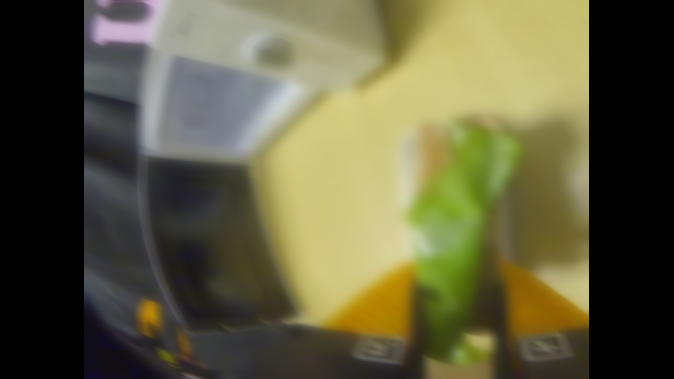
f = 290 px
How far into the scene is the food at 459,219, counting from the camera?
0.094 m
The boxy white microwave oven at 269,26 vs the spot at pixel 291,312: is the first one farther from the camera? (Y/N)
N
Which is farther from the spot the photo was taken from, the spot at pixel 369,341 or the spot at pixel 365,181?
the spot at pixel 365,181
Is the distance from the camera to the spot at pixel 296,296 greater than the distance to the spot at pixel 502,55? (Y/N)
Y
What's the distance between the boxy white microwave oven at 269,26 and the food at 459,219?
0.210 m
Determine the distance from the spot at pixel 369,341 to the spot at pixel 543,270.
0.173 m
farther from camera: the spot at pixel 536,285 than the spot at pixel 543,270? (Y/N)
N
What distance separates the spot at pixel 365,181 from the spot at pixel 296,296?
0.349 m
